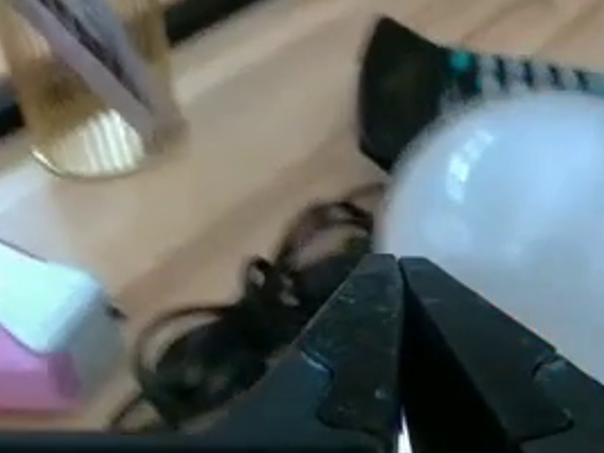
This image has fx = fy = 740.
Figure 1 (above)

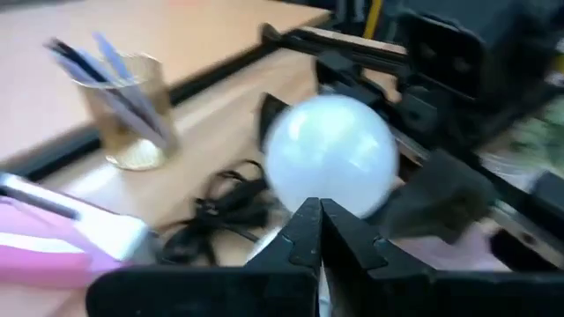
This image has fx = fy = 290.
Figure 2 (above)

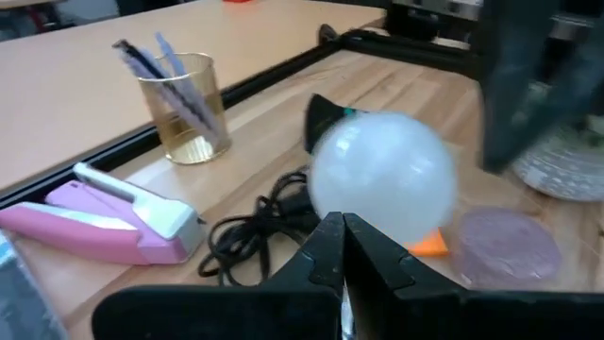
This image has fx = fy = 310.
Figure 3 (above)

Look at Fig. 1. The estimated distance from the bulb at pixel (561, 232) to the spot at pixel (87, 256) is 23.6 centimetres.
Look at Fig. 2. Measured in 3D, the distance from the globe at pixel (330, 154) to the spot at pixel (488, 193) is 6.9 centimetres.
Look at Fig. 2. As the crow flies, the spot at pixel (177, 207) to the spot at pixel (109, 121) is 10.9 centimetres.
